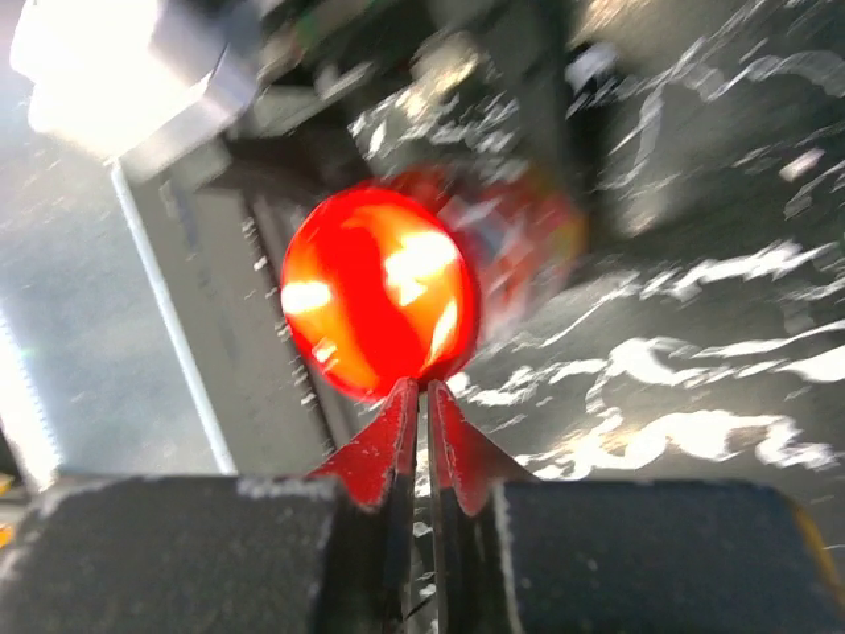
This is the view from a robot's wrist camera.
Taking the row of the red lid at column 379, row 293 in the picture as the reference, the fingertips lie below it.
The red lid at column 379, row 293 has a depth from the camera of 0.16 m.
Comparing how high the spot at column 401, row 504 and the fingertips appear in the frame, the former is lower.
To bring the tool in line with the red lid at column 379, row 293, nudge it left.
